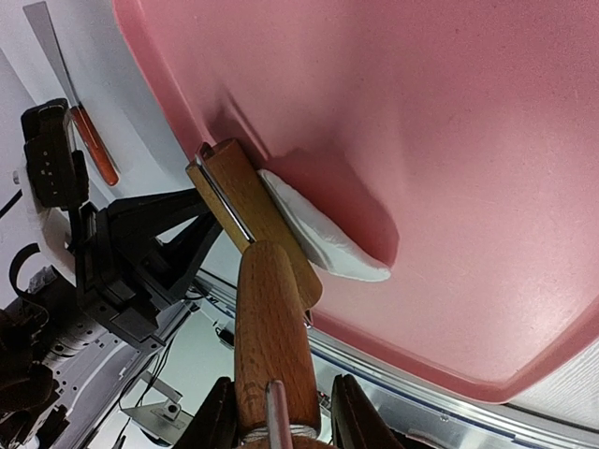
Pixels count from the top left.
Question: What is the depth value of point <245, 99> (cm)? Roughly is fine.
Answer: 13 centimetres

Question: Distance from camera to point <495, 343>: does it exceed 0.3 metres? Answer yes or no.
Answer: No

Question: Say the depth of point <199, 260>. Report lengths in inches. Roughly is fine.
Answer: 8 inches

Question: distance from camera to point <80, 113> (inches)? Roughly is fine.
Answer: 11 inches

